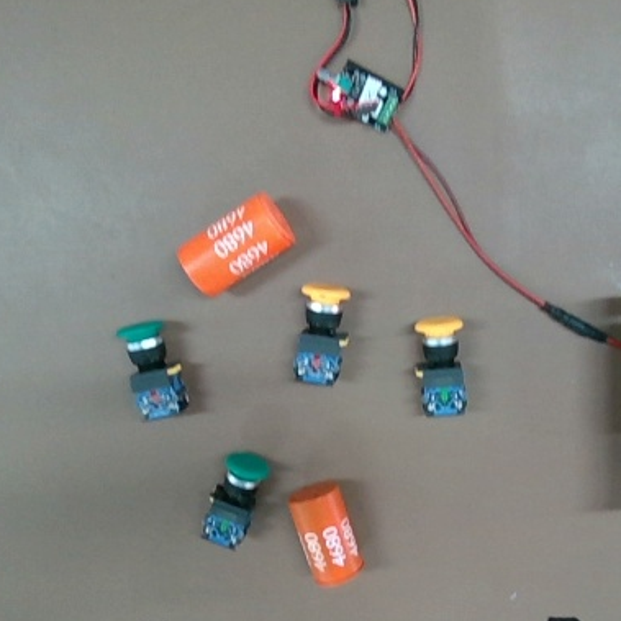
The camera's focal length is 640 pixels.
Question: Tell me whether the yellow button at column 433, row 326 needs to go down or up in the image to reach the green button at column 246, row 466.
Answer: down

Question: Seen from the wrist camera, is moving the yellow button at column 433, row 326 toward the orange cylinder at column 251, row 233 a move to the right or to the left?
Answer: left

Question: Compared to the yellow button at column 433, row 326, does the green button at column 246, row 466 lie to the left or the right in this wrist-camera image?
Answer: left

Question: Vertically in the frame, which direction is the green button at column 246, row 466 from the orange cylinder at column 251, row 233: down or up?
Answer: down

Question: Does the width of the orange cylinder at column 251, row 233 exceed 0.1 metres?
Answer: no

